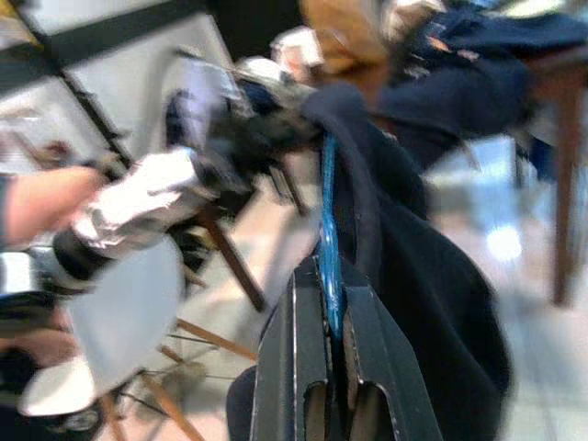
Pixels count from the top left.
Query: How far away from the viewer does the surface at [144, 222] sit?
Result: 34 cm
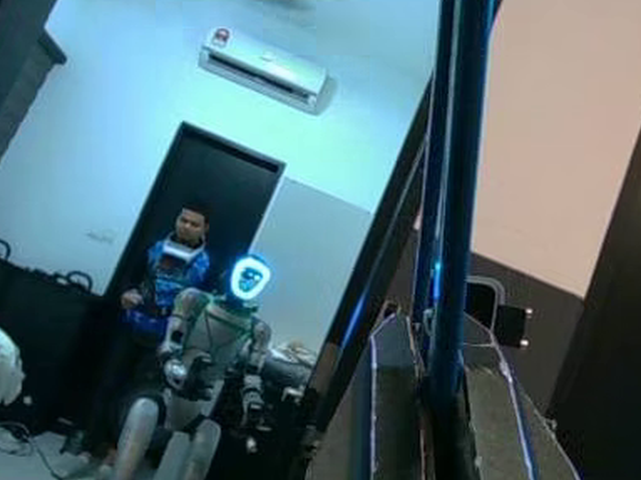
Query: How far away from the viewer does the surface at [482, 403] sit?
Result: 8 cm
